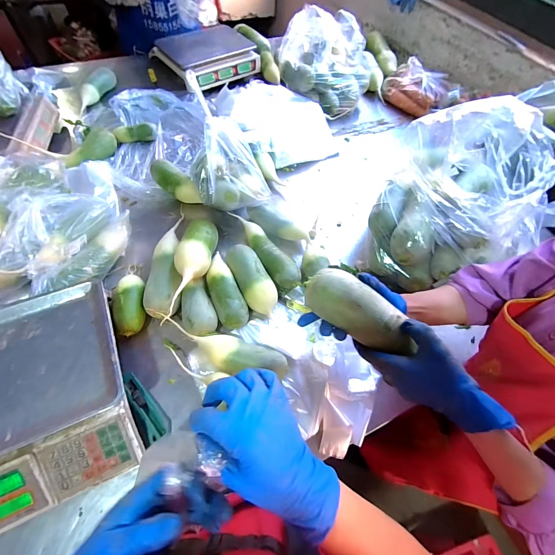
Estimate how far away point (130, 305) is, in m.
0.56
